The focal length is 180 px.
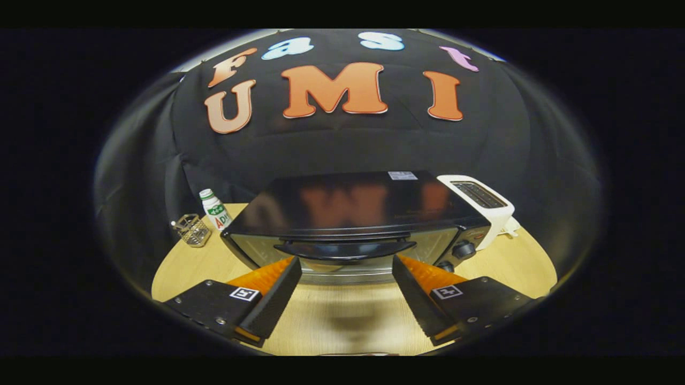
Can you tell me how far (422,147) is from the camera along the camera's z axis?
0.61m

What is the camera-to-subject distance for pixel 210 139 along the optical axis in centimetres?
61.0

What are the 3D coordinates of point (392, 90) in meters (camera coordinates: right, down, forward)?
(0.164, -0.454, 0.494)

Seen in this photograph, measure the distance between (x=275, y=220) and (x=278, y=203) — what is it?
0.05 metres

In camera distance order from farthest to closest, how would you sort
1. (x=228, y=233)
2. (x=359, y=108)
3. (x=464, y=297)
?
(x=359, y=108) > (x=228, y=233) > (x=464, y=297)

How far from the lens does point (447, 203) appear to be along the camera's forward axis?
0.23 metres

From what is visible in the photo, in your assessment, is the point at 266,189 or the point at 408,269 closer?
the point at 408,269

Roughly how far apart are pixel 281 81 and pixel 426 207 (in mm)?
688

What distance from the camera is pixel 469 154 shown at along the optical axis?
595 mm

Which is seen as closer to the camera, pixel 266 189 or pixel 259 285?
pixel 259 285

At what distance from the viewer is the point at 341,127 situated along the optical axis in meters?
0.59

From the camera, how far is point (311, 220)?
0.22 metres

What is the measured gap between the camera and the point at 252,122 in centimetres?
57.5

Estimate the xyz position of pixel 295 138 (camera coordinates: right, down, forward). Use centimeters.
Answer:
(-19.9, -27.4, 61.9)

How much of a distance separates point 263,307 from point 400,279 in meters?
0.11

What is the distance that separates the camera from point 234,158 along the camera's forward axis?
675 millimetres

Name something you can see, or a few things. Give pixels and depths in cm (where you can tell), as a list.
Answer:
- small white bottle (215,209): 37.0 cm
- dark curved handle (345,249): 17.4 cm
- wire basket (192,230)
- wooden table (342,315): 23.8 cm
- white slot toaster (484,206): 29.1 cm
- black toaster oven (353,208): 23.9 cm

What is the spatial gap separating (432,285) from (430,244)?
12.1 centimetres
